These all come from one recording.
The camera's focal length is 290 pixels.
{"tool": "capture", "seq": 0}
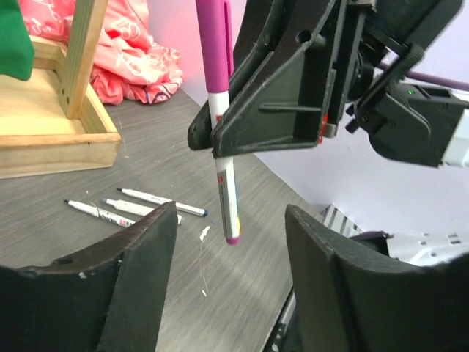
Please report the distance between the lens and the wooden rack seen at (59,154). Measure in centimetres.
33.6 centimetres

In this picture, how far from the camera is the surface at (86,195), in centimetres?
35.8 centimetres

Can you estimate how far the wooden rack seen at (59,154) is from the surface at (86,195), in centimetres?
6.0 centimetres

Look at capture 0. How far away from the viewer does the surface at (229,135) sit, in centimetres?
13.9 centimetres

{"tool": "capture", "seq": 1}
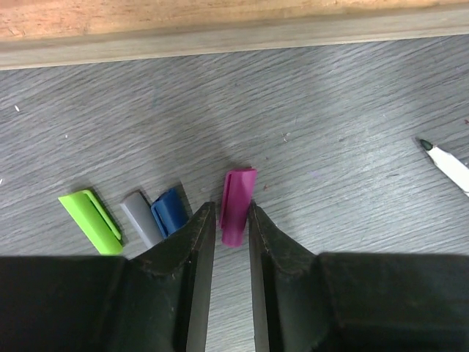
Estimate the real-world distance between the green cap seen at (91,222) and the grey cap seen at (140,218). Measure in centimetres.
2.6 centimetres

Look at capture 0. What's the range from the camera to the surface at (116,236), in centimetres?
9.8 centimetres

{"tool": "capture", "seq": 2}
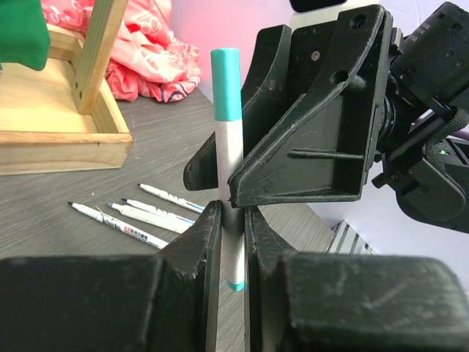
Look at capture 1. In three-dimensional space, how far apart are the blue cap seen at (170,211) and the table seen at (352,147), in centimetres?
9.6 centimetres

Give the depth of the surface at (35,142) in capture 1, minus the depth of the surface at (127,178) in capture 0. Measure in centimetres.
-26.2 centimetres

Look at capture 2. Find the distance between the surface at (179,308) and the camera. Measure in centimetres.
5.4 centimetres

